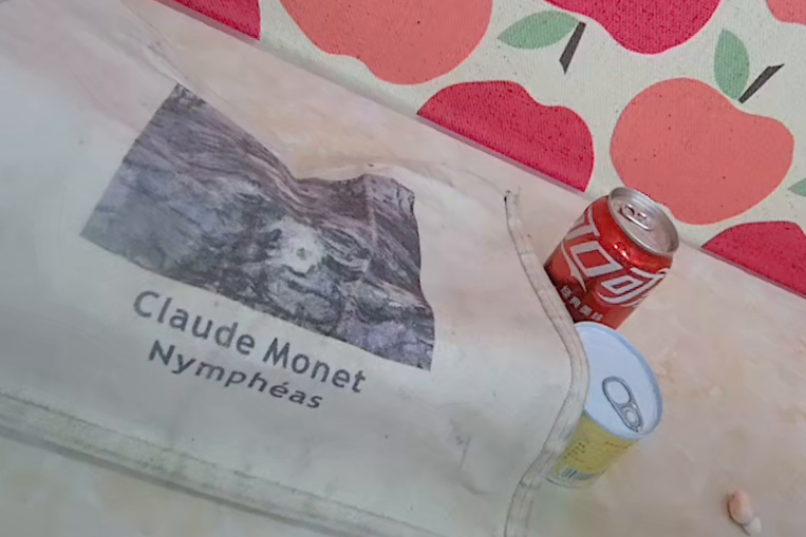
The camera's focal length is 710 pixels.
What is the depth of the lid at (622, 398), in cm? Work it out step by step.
Physical span ≈ 6.5 cm
Edge pixels: (615, 331), (627, 437)
Apparent span = √((627 − 615)² + (437 − 331)²) = 107 px
Depth = focal length × physical span ÷ apparent span = 710 × 6.5 ÷ 107 = 43.1 cm
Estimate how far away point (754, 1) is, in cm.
60.3
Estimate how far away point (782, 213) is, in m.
0.743
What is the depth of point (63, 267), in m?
0.286
